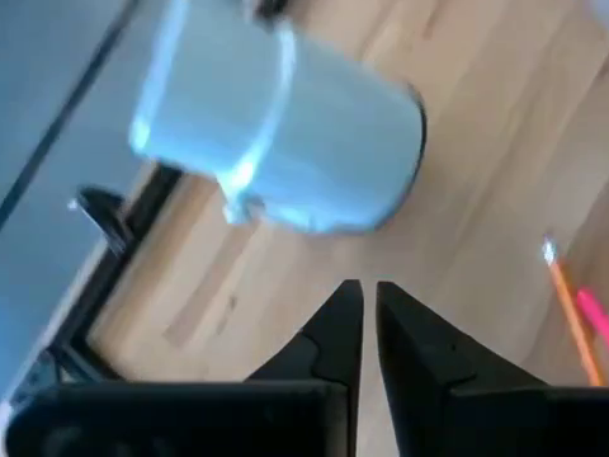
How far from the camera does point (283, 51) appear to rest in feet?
0.705

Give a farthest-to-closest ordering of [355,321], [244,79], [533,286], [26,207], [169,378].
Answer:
[26,207] > [169,378] > [533,286] > [244,79] > [355,321]

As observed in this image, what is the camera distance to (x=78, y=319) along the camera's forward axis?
405 millimetres

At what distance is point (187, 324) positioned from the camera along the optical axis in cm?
37.4

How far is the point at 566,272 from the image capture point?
0.280 meters

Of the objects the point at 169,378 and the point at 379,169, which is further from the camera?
the point at 169,378

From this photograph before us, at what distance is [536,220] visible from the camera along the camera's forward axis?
294 mm

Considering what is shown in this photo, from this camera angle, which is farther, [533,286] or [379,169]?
[533,286]

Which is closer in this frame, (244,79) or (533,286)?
(244,79)

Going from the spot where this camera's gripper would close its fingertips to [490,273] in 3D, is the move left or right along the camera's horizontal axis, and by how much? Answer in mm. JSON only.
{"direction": "right", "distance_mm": 121}

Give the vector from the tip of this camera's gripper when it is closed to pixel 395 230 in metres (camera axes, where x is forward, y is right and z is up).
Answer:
(0.220, 0.055, 0.019)

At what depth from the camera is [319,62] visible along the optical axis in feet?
0.723

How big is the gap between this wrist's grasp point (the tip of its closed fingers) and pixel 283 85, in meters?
0.140

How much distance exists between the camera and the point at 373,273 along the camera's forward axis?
1.073 ft

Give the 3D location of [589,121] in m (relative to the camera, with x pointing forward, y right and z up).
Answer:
(0.294, 0.216, 0.082)

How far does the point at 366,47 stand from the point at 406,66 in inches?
1.70

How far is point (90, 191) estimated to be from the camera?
15.93 inches

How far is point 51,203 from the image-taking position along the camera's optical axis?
194.6cm

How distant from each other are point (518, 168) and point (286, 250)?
0.199 metres

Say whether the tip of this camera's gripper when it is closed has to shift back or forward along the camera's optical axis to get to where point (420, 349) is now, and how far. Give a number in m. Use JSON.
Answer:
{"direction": "back", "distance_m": 0.041}

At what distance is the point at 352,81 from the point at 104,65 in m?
2.121

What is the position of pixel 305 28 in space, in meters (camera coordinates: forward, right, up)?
(0.393, 0.001, 0.190)

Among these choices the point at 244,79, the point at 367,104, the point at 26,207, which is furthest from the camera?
the point at 26,207

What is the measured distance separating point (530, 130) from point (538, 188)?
4.8 centimetres

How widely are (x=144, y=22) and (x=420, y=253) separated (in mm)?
2088

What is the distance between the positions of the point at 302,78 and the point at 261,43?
0.085 ft

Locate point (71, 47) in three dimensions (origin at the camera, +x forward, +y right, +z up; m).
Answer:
(2.018, -1.090, 0.851)
